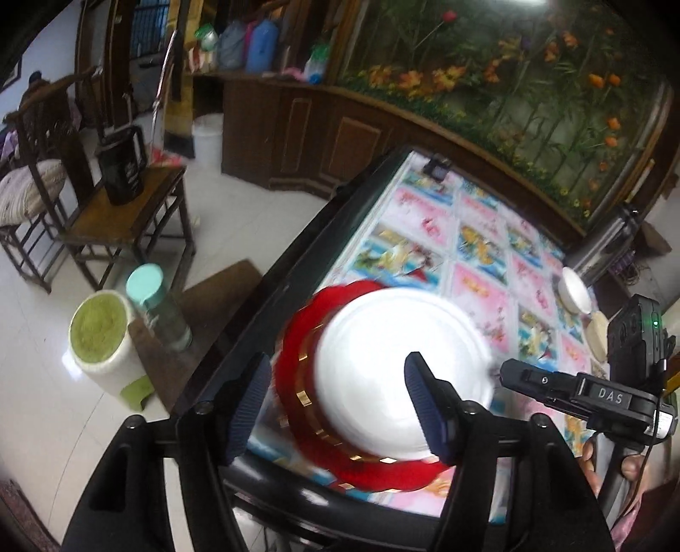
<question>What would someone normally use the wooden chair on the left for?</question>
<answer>It is normally used for sitting on.</answer>
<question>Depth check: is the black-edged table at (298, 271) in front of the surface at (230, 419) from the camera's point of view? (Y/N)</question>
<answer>N</answer>
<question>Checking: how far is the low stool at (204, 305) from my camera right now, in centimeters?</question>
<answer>52.2 cm</answer>
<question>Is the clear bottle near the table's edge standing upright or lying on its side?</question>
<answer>The clear bottle is standing upright.</answer>
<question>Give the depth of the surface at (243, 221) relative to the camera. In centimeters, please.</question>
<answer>134.6 cm</answer>
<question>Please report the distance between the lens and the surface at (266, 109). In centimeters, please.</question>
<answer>113.4 cm</answer>
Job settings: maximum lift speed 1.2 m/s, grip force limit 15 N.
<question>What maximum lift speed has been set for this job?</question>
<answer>The maximum lift speed is set to 1.2 m/s.</answer>
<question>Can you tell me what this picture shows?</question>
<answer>A gripper reaches over a white round dish on a red scalloped plate, on a table with a colorful patterned cover, in a room with wooden furniture and a floral wall panel.</answer>
